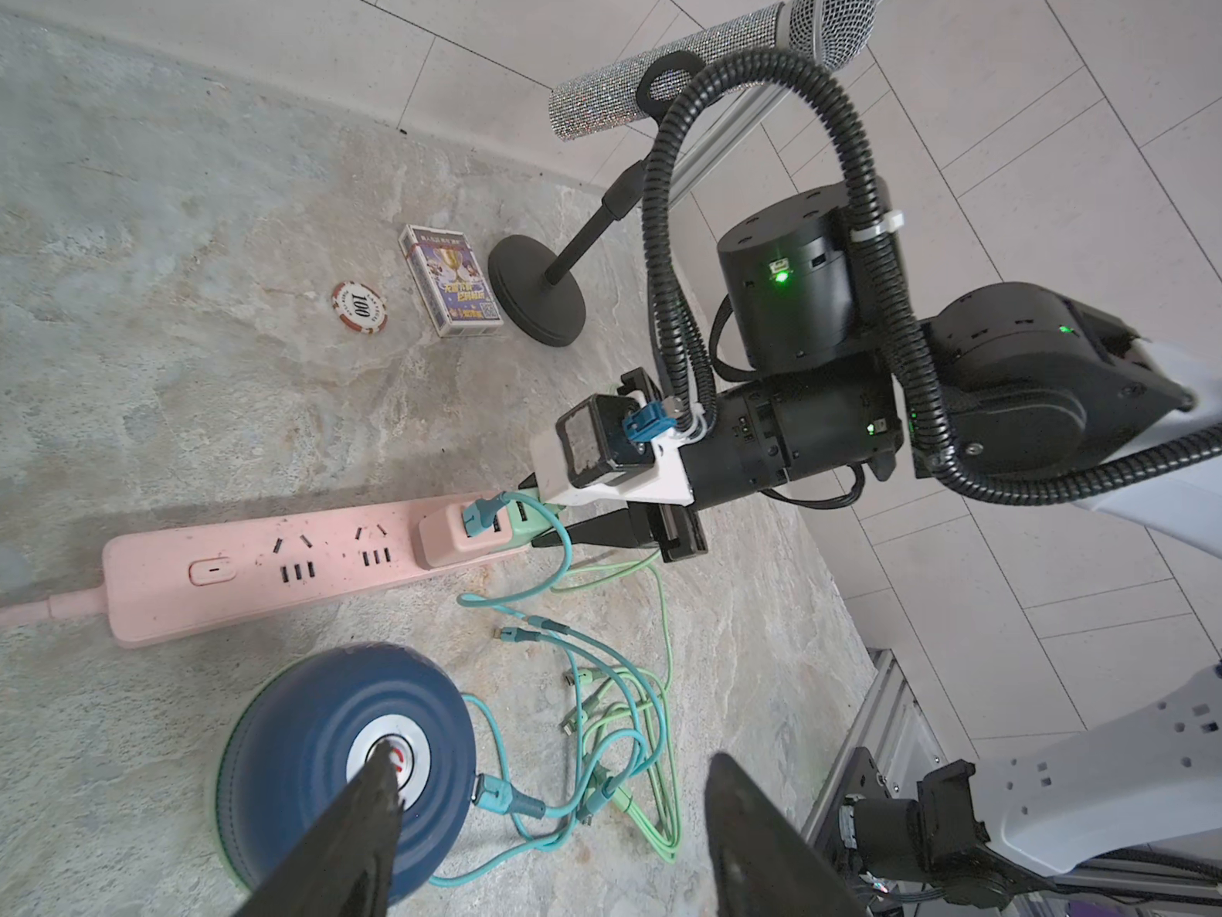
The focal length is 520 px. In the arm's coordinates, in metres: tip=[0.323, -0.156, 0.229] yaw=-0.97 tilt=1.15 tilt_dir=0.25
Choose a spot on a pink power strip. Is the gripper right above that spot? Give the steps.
Pink power strip: pixel (252, 569)
Going straight down, the gripper lands at: (268, 805)
Offset right in the picture ≈ -0.037 m
Offset up in the picture ≈ 0.090 m
Picture right, in the arm's axes = (cos(yaw), sin(yaw)) = (cos(-0.97), sin(-0.97)) = (0.565, -0.825)
Picture up, in the arm's axes = (-sin(yaw), cos(yaw)) = (0.825, 0.565)
Move = offset right * picture right + offset up * picture up = -0.037 * (0.565, -0.825) + 0.090 * (0.825, 0.565) = (0.053, 0.081) m
Goal = tip + move = (0.323, -0.156) + (0.053, 0.081) = (0.376, -0.075) m
Length of the move = sqrt(0.053^2 + 0.081^2) = 0.097 m
Lined up (within 0.02 m)? 0.097 >= 0.02, so no
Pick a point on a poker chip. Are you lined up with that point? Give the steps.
Poker chip: pixel (361, 310)
Going straight down, the gripper lands at: (268, 805)
Offset right in the picture ≈ -0.017 m (measured in the arm's xy plane; from this camera angle, the point appears right of the landing spot)
Offset up in the picture ≈ 0.287 m
Picture right, in the arm's axes = (cos(yaw), sin(yaw)) = (cos(-0.97), sin(-0.97)) = (0.565, -0.825)
Picture up, in the arm's axes = (-sin(yaw), cos(yaw)) = (0.825, 0.565)
Move = offset right * picture right + offset up * picture up = -0.017 * (0.565, -0.825) + 0.287 * (0.825, 0.565) = (0.227, 0.176) m
Goal = tip + move = (0.323, -0.156) + (0.227, 0.176) = (0.550, 0.020) m
Length of the move = sqrt(0.227^2 + 0.176^2) = 0.287 m
Lined up (within 0.02 m)? 0.287 >= 0.02, so no
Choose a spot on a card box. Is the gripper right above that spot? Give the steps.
Card box: pixel (452, 280)
Going straight down, the gripper lands at: (268, 805)
Offset right in the picture ≈ 0.041 m
Offset up in the picture ≈ 0.345 m
Picture right, in the arm's axes = (cos(yaw), sin(yaw)) = (cos(-0.97), sin(-0.97)) = (0.565, -0.825)
Picture up, in the arm's axes = (-sin(yaw), cos(yaw)) = (0.825, 0.565)
Move = offset right * picture right + offset up * picture up = 0.041 * (0.565, -0.825) + 0.345 * (0.825, 0.565) = (0.308, 0.161) m
Goal = tip + move = (0.323, -0.156) + (0.308, 0.161) = (0.631, 0.005) m
Length of the move = sqrt(0.308^2 + 0.161^2) = 0.348 m
Lined up (within 0.02 m)? 0.348 >= 0.02, so no
